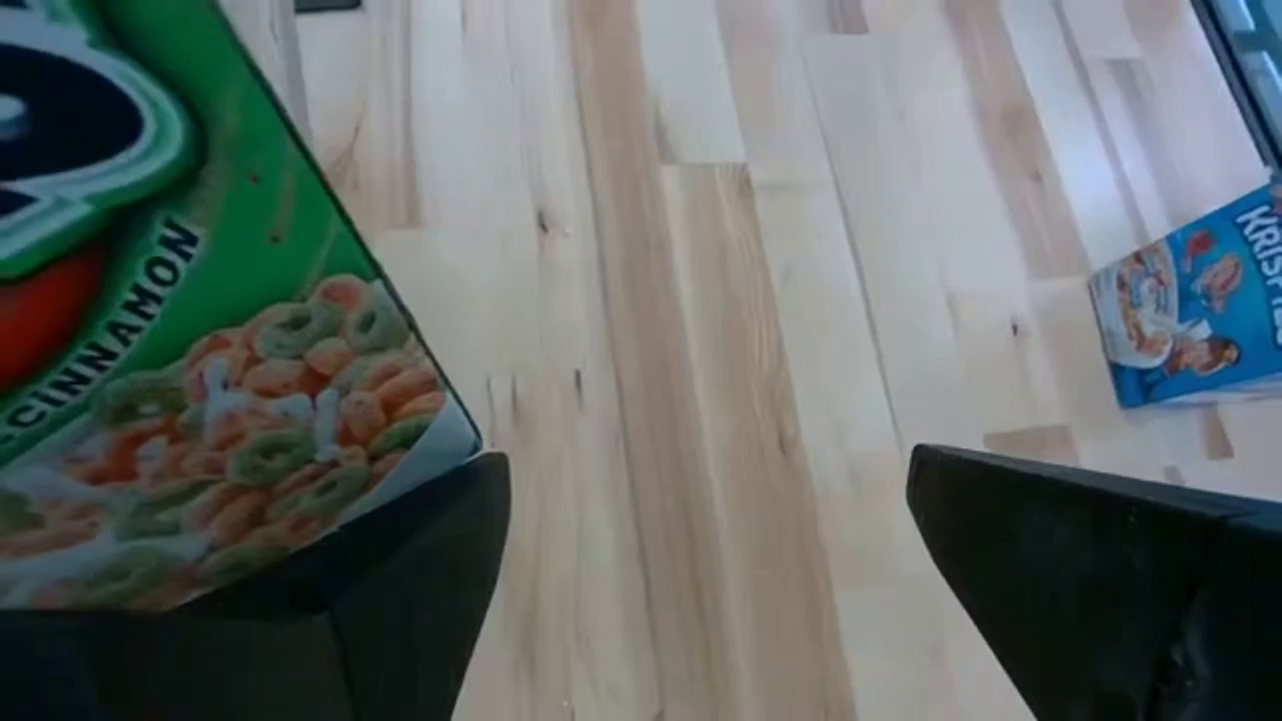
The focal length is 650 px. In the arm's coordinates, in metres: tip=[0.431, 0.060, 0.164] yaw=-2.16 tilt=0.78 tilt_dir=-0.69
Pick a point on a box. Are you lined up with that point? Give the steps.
Box: at (1186, 297)
Where the gripper would land if lowered straight down: (636, 584)
Error right in the picture ≈ 0.239 m
Error up in the picture ≈ 0.118 m
Picture right, in the arm's axes = (cos(yaw), sin(yaw)) = (cos(-2.16), sin(-2.16)) = (-0.556, -0.831)
Picture up, in the arm's axes = (-sin(yaw), cos(yaw)) = (0.831, -0.556)
Move = error right × picture right + error up × picture up = 0.239 × (-0.556, -0.831) + 0.118 × (0.831, -0.556) = (-0.035, -0.264) m
New position = tip + move = (0.431, 0.060) + (-0.035, -0.264) = (0.396, -0.204) m
Length of the move = √((-0.035)² + (-0.264)²) = 0.266 m
Lined up (within 0.02 m)? 0.266 ≥ 0.02, so no
